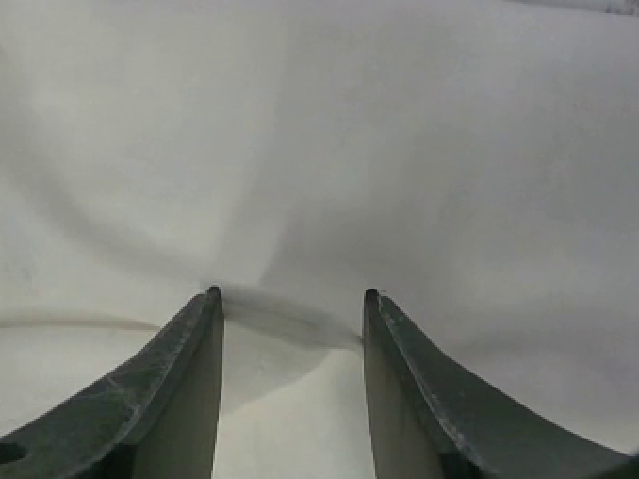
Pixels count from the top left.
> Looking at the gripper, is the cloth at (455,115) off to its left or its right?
right
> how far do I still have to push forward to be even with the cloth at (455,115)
3.4 cm
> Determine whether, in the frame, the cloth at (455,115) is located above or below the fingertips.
above
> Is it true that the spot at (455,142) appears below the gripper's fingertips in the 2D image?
no
